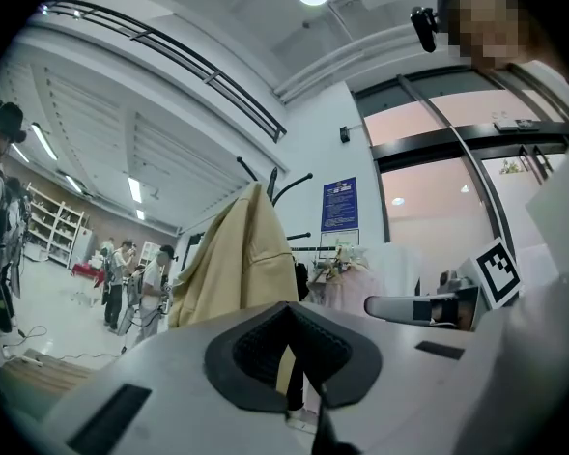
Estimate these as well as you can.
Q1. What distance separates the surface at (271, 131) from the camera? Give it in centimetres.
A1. I'd say 209.1 centimetres.

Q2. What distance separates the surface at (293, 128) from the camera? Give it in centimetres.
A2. I'd say 218.3 centimetres.

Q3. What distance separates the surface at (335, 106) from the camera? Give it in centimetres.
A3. I'd say 165.0 centimetres.

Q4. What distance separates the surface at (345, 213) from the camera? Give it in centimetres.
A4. I'd say 105.8 centimetres.

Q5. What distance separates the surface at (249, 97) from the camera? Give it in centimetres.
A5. I'd say 175.8 centimetres.

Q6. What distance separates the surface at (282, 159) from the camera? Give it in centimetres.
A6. I'd say 170.9 centimetres.

